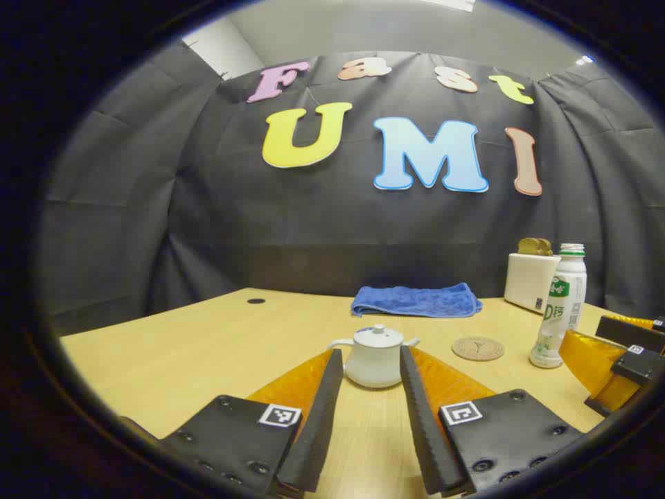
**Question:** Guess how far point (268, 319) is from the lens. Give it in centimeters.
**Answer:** 50.2 cm

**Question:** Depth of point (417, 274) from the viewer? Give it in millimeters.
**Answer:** 656 mm

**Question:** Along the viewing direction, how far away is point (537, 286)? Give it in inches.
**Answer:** 14.6 in

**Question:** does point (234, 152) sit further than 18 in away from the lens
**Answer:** yes

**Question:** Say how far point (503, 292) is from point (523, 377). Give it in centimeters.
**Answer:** 52.6 cm

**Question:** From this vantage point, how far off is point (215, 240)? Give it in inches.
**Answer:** 31.0 in

